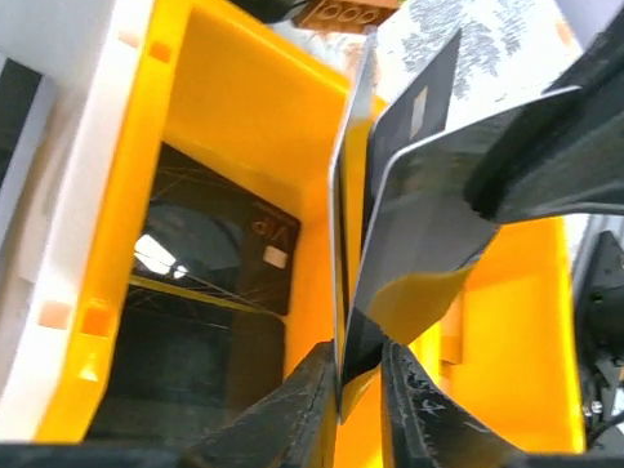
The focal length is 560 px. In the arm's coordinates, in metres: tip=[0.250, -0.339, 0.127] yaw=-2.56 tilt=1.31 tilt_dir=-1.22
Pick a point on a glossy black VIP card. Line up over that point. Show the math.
Glossy black VIP card: pixel (215, 245)
Spot straight below the gripper: (195, 402)
Gap right in the image ≈ 0.001 m
Gap up in the image ≈ 0.070 m
Image right, in the arm's axes = (cos(yaw), sin(yaw)) = (cos(-2.56), sin(-2.56)) = (-0.836, -0.549)
Image up, in the arm's axes = (-sin(yaw), cos(yaw)) = (0.549, -0.836)
Move = gap right × image right + gap up × image up = 0.001 × (-0.836, -0.549) + 0.070 × (0.549, -0.836) = (0.038, -0.059) m
Goal = tip + move = (0.250, -0.339) + (0.038, -0.059) = (0.288, -0.398) m
Length of the move = √(0.038² + (-0.059)²) = 0.070 m
Lined up already (within 0.02 m)? 0.070 ≥ 0.02, so no
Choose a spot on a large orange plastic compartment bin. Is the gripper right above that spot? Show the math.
Large orange plastic compartment bin: pixel (235, 97)
Spot straight below the gripper: (195, 402)
Gap right in the image ≈ -0.016 m (measured parallel to the ground, though from here the point appears right of the landing spot)
Gap up in the image ≈ 0.116 m
Image right, in the arm's axes = (cos(yaw), sin(yaw)) = (cos(-2.56), sin(-2.56)) = (-0.836, -0.549)
Image up, in the arm's axes = (-sin(yaw), cos(yaw)) = (0.549, -0.836)
Move = gap right × image right + gap up × image up = -0.016 × (-0.836, -0.549) + 0.116 × (0.549, -0.836) = (0.077, -0.088) m
Goal = tip + move = (0.250, -0.339) + (0.077, -0.088) = (0.327, -0.427) m
Length of the move = √(0.077² + (-0.088)²) = 0.117 m
Lined up (within 0.02 m)? 0.117 ≥ 0.02, so no
